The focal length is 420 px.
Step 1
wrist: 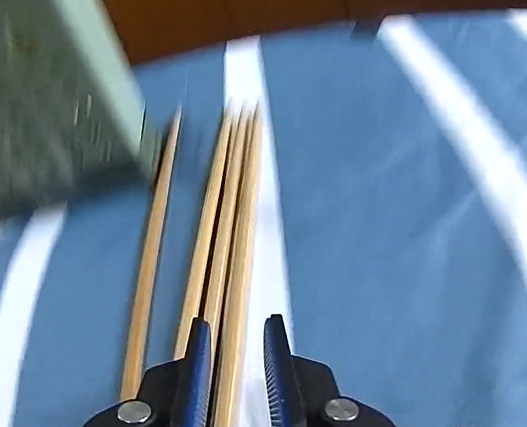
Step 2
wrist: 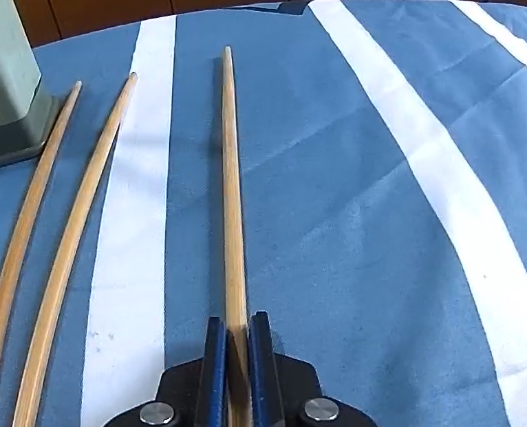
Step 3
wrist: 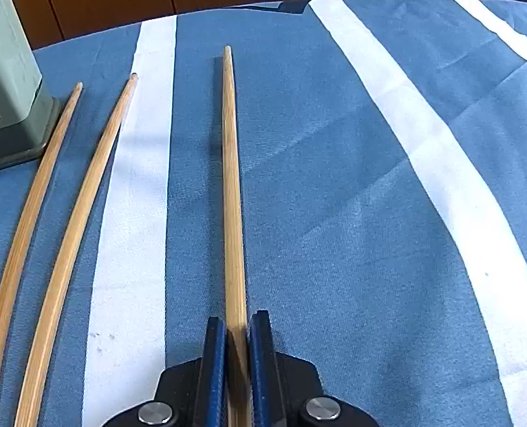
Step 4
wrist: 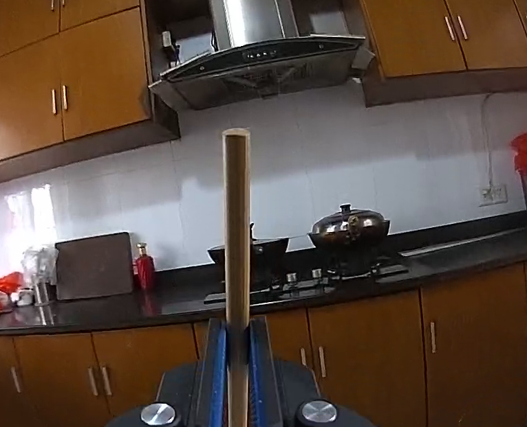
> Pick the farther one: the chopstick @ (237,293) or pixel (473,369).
Pixel (473,369).
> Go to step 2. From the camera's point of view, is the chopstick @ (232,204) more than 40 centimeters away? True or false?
False.
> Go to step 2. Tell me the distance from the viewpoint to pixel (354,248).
14.8 centimeters.
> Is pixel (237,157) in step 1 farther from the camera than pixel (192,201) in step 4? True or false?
False.
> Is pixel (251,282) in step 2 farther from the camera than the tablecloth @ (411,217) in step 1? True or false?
False.
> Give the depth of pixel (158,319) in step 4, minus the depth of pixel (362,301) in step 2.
122.4 centimeters.
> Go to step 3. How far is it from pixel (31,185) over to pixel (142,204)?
6.7 centimeters.
